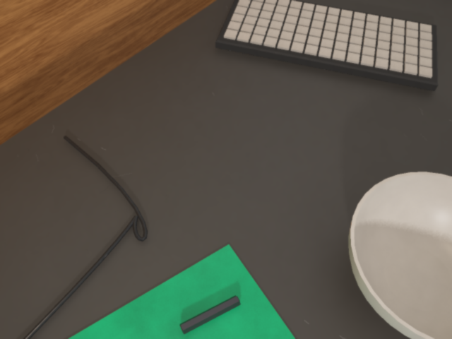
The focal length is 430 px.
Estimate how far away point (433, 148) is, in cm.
50.8
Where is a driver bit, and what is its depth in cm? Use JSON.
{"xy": [210, 314], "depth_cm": 38.0}
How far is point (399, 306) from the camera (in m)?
0.39
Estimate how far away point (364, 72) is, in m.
0.57
